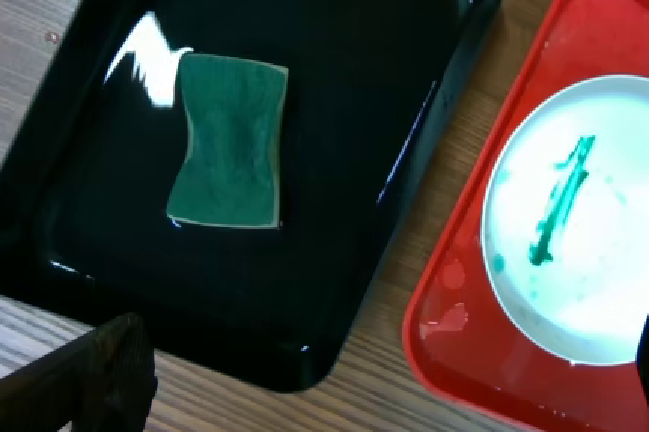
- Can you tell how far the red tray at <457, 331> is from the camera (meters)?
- The camera is 0.315 meters from the red tray at <457, 331>.
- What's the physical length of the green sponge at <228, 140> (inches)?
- It's about 3.4 inches long.
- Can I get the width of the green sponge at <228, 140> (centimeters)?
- Looks like 4.7 centimeters.
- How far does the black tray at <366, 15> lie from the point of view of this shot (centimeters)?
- It's about 29.2 centimeters away.
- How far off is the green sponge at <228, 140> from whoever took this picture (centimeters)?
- 25.6 centimeters, roughly.
